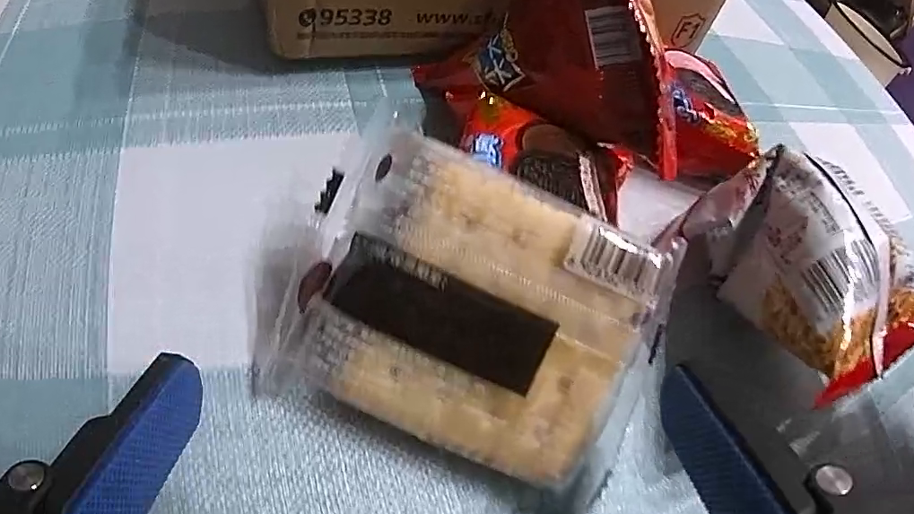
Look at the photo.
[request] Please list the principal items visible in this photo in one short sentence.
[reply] The photo shows a clear pack of crackers, several red snack packets, a white and red snack packet, a cardboard box, a checked tablecloth and two gripper fingers.
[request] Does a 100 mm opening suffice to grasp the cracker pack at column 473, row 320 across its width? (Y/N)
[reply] Y
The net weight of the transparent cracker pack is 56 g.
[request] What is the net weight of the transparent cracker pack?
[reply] 56 g.
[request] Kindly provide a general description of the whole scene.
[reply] Several packaged snacks lie on a table covered with a pale blue-green and white checked cloth, with a transparent pack of pale crackers in the centre. Red packets and a cardboard box are behind it, and a white and red packet lies to the right. Two gripper fingers with blue pads are visible at the lower edges.
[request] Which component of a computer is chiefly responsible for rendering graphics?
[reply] The graphics processing unit (GPU).
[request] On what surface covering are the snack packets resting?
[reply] On a checked tablecloth.
